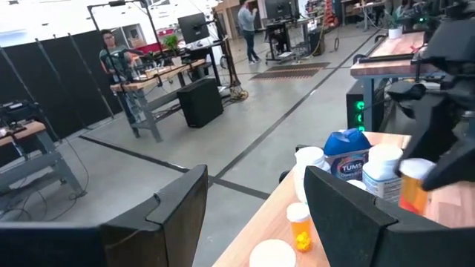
Q1. Looking down the gripper's axis, how far ahead of the tips is the white cap seen at (272, 253)? I need it in cm. Just the number.
A1. 8.8

Q2. Need the left-right offset of the orange medicine bottle seen at (299, 217) wrt the fingertips. I need it in cm.
A2. right 6.1

Q3. Which way and how far, horizontally and vertically, to line the fingers up with the white cap seen at (272, 253)? I need it in cm.
A3. right 2.3 / down 13.6

Q4. For this image, determine the depth of the white bottle seen at (381, 181). I need it in cm. Just the number.
A4. 31.4

Q5. left or right of the gripper, the white bottle seen at (381, 181)?
A5. right

